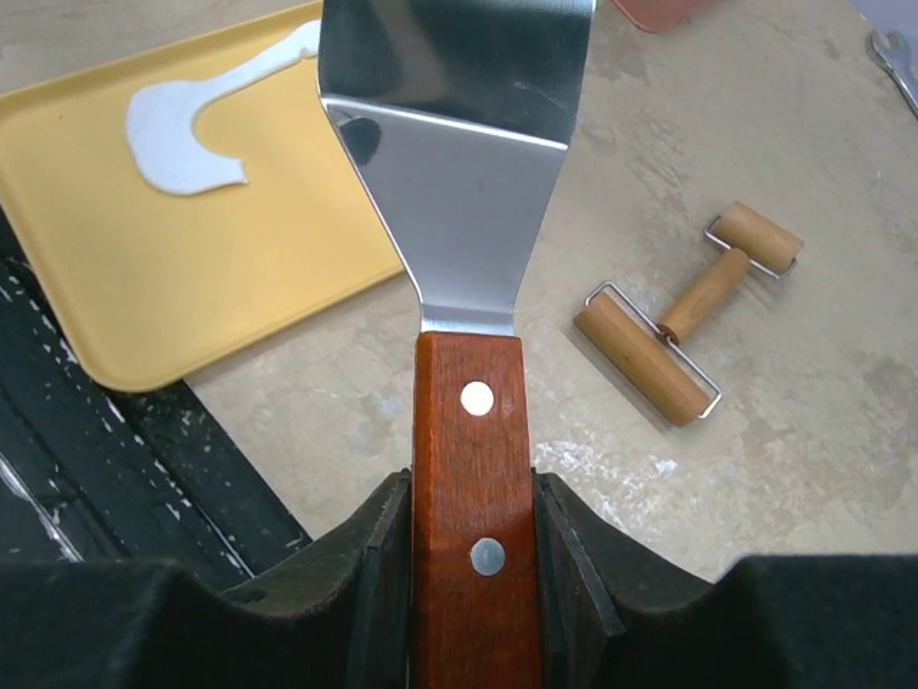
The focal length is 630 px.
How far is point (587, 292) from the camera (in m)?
0.455
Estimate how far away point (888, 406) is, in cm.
48.2
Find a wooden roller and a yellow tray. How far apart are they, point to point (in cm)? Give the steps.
Wooden roller: at (636, 352), depth ≈ 41.8 cm
Yellow tray: at (175, 273), depth ≈ 39.4 cm
Offset across the image ≈ 30.2 cm
Depth offset = 41.8 − 39.4 = 2.4 cm
Total distance = √(offset across the image² + depth offset²) = √(30.2² + 2.4²) = 30.3 cm
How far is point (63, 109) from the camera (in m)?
0.410
